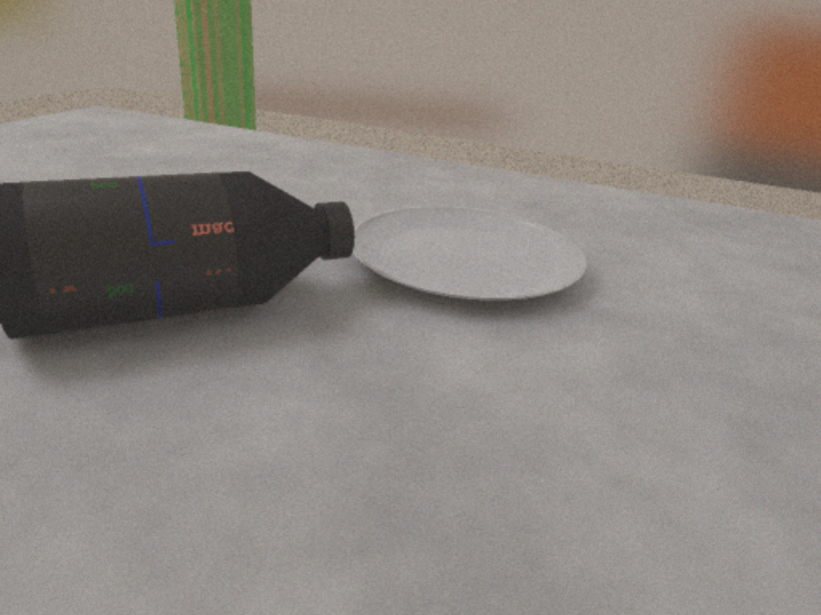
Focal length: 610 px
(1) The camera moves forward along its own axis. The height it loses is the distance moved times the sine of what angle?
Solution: around 28°
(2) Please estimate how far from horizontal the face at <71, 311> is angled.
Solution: around 68°
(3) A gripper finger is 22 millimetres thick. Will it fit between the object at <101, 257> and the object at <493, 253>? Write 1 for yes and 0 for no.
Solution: 0
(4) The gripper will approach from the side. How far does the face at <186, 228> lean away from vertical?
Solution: around 35°
